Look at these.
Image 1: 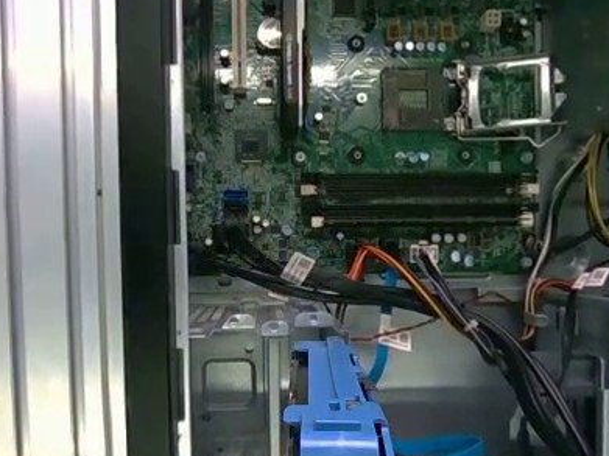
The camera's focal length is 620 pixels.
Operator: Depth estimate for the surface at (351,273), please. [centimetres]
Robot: 38.1
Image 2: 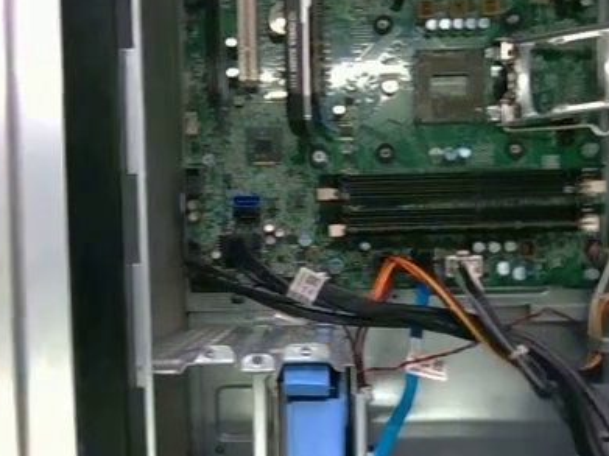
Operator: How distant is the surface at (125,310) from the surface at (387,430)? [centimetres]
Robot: 16.2
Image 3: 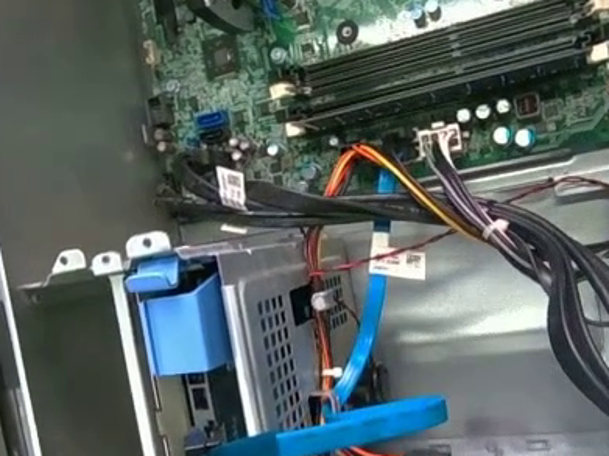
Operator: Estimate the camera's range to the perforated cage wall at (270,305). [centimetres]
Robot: 23.5
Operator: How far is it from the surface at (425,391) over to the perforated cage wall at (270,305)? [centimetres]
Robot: 13.8
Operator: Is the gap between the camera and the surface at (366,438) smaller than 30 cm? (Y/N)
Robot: Y
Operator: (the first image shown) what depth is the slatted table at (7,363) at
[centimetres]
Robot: 42.0
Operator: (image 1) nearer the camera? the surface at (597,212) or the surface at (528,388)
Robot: surface at (528,388)
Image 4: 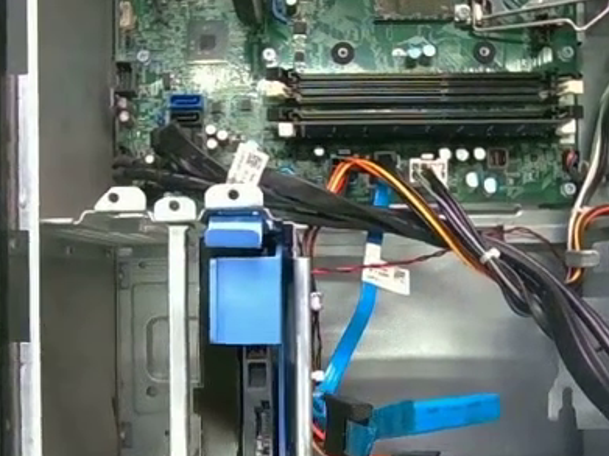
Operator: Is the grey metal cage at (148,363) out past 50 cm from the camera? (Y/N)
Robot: N
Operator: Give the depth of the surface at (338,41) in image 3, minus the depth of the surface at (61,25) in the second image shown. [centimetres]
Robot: 10.7
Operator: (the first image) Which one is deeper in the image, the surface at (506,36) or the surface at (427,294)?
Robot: surface at (506,36)
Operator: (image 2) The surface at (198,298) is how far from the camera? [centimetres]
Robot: 37.6
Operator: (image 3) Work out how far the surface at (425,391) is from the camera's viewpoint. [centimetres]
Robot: 33.1
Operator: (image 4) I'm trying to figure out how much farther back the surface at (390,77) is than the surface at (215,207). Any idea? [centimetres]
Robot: 14.1
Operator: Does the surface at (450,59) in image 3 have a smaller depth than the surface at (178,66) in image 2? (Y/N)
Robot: Y
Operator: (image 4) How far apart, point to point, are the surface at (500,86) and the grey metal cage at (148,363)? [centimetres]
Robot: 23.8
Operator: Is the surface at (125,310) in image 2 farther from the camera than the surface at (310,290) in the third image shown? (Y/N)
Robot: N
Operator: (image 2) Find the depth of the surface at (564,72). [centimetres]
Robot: 36.3
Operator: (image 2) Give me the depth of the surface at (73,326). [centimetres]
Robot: 21.4
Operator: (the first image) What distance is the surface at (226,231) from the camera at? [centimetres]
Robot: 37.4
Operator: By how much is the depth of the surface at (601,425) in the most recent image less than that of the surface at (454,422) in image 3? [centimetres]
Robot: 4.9
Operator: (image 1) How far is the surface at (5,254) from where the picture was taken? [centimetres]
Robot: 42.2
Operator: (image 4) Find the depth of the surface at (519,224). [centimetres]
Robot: 33.4
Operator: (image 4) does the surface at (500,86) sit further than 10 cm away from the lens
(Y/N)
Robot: Y
